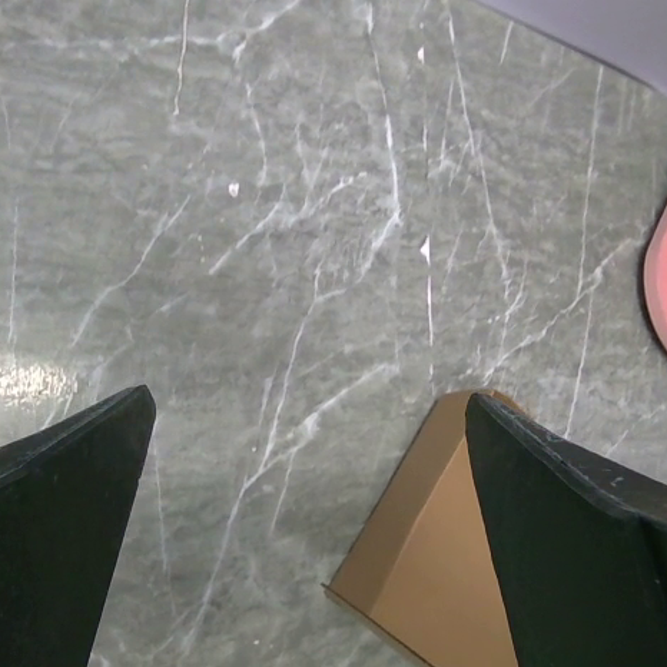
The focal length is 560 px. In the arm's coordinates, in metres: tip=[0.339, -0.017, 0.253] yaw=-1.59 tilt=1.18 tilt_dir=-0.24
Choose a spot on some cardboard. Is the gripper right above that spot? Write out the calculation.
Cardboard: pixel (418, 576)
Going straight down, the gripper lands at: (141, 442)
Offset right in the picture ≈ 0.217 m
Offset up in the picture ≈ -0.095 m
Picture right, in the arm's axes = (cos(yaw), sin(yaw)) = (cos(-1.59), sin(-1.59)) = (-0.019, -1.000)
Picture up, in the arm's axes = (-sin(yaw), cos(yaw)) = (1.000, -0.019)
Move = offset right × picture right + offset up × picture up = 0.217 × (-0.019, -1.000) + (-0.095) × (1.000, -0.019) = (-0.099, -0.215) m
Target = tip + move = (0.339, -0.017) + (-0.099, -0.215) = (0.240, -0.232) m
Distance to move = √((-0.099)² + (-0.215)²) = 0.237 m
Lined up (within 0.02 m)? 0.237 ≥ 0.02, so no
